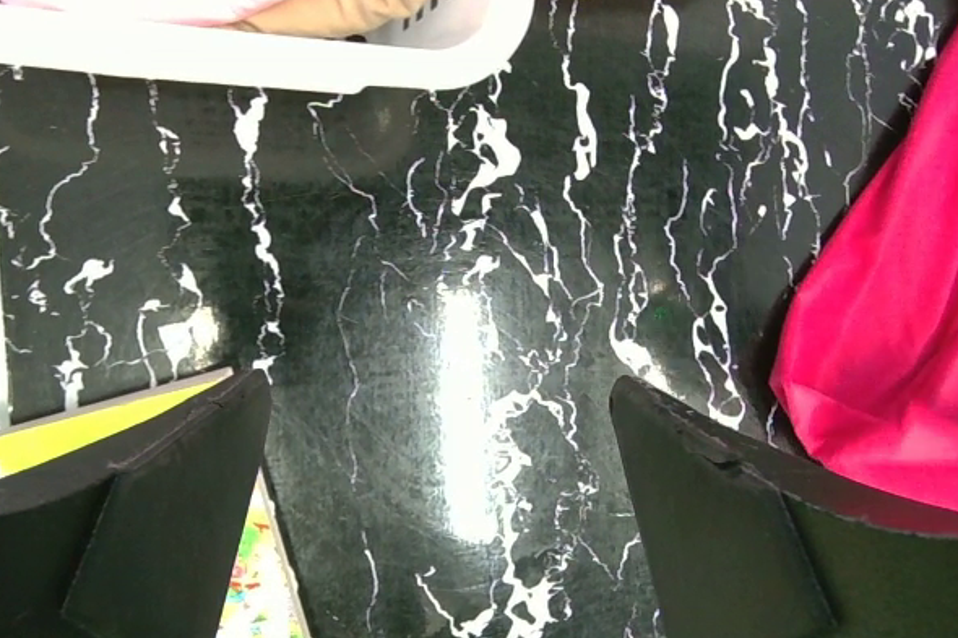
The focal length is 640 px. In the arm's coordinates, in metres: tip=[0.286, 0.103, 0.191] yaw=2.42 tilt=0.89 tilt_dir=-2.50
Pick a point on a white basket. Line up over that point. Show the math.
White basket: pixel (463, 38)
Going straight down, the gripper lands at: (355, 347)
Error right in the image ≈ 0.027 m
Error up in the image ≈ 0.119 m
Image right, in the arm's axes = (cos(yaw), sin(yaw)) = (cos(2.42), sin(2.42)) = (-0.751, 0.661)
Image up, in the arm's axes = (-sin(yaw), cos(yaw)) = (-0.661, -0.751)
Move = error right × image right + error up × image up = 0.027 × (-0.751, 0.661) + 0.119 × (-0.661, -0.751) = (-0.099, -0.072) m
Goal = tip + move = (0.286, 0.103) + (-0.099, -0.072) = (0.187, 0.031) m
Distance to move = √((-0.099)² + (-0.072)²) = 0.122 m
Lined up before moving (within 0.02 m)? 0.122 ≥ 0.02, so no
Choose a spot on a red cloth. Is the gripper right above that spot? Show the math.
Red cloth: pixel (871, 370)
Going straight down, the gripper lands at: (355, 347)
Error right in the image ≈ 0.314 m
Error up in the image ≈ -0.015 m
Image right, in the arm's axes = (cos(yaw), sin(yaw)) = (cos(2.42), sin(2.42)) = (-0.751, 0.661)
Image up, in the arm's axes = (-sin(yaw), cos(yaw)) = (-0.661, -0.751)
Move = error right × image right + error up × image up = 0.314 × (-0.751, 0.661) + (-0.015) × (-0.661, -0.751) = (-0.226, 0.219) m
Goal = tip + move = (0.286, 0.103) + (-0.226, 0.219) = (0.060, 0.322) m
Distance to move = √((-0.226)² + 0.219²) = 0.315 m
Lined up (within 0.02 m)? 0.315 ≥ 0.02, so no
